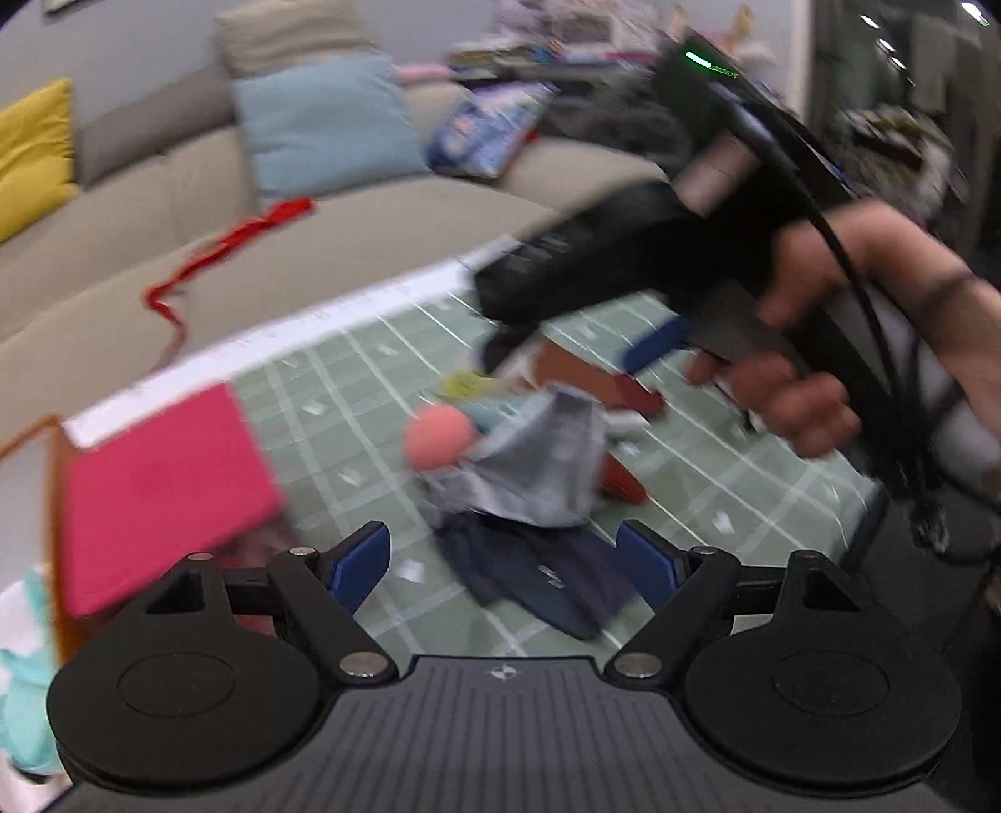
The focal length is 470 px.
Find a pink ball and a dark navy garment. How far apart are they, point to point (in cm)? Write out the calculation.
Pink ball: pixel (435, 438), depth ≈ 30.6 cm
Dark navy garment: pixel (538, 581), depth ≈ 26.1 cm
Offset in the image plane ≈ 10.5 cm
Depth offset = 30.6 − 26.1 = 4.5 cm
Total distance = √(offset in the image plane² + depth offset²) = √(10.5² + 4.5²) = 11.4 cm
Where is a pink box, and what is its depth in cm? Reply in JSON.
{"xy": [155, 488], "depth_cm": 16.9}
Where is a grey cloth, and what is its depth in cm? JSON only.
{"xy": [532, 464], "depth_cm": 29.1}
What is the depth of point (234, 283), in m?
0.622
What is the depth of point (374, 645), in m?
0.063
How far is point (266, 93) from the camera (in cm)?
82.1
